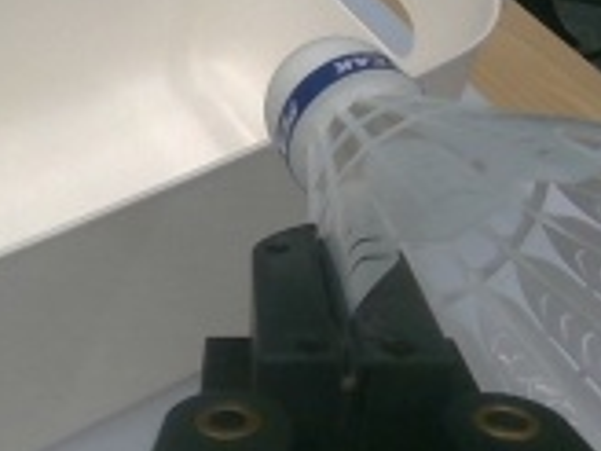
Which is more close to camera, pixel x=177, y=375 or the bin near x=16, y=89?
pixel x=177, y=375
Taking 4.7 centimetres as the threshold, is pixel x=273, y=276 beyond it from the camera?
yes
